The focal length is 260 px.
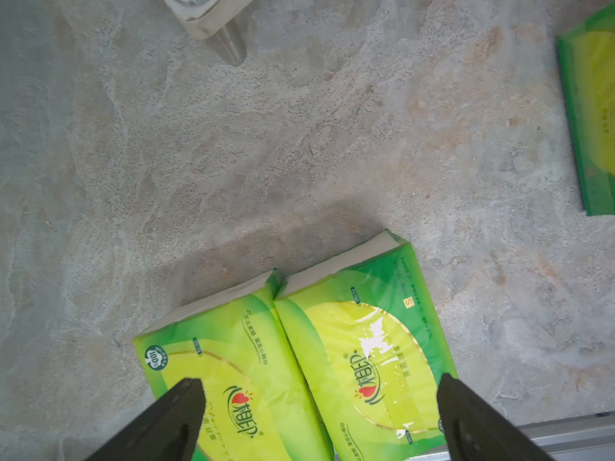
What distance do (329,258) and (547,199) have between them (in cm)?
18.7

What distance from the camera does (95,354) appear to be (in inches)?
9.54

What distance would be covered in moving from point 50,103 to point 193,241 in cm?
15.1

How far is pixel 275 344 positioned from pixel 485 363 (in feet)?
0.639

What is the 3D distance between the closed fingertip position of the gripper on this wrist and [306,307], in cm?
6.5

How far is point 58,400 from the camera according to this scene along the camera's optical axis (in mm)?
249

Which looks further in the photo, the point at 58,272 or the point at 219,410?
the point at 58,272

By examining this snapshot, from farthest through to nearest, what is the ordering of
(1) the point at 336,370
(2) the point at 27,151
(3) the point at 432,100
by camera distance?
(2) the point at 27,151
(3) the point at 432,100
(1) the point at 336,370

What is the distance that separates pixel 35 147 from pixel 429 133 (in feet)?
1.055

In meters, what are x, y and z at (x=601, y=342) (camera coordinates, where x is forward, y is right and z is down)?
(0.211, 0.263, 0.093)

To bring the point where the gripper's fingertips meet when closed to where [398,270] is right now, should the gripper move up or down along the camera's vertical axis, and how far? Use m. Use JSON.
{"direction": "up", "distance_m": 0.031}

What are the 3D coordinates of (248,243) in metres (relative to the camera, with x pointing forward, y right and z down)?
(0.224, -0.050, 0.011)

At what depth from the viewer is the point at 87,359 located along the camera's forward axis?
0.243m

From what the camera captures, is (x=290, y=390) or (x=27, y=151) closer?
(x=290, y=390)

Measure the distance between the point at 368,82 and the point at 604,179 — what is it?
192mm

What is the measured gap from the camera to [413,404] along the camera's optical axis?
0.158 metres

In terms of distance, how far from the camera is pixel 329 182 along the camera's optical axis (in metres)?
0.214

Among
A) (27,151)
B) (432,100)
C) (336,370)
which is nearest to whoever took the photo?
(336,370)

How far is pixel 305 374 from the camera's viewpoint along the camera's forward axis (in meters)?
0.164

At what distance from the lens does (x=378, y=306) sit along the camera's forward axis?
0.502 feet

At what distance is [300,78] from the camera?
209mm

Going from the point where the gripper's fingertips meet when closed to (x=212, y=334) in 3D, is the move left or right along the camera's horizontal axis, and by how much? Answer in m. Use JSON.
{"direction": "left", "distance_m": 0.065}

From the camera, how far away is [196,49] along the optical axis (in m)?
0.212

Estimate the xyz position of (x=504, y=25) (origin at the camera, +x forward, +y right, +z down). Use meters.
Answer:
(0.195, 0.152, -0.147)

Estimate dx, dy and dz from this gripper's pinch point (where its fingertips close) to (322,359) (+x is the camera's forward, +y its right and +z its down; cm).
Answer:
(6.6, 0.4, 2.2)

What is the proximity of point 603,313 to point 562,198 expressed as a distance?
0.105m
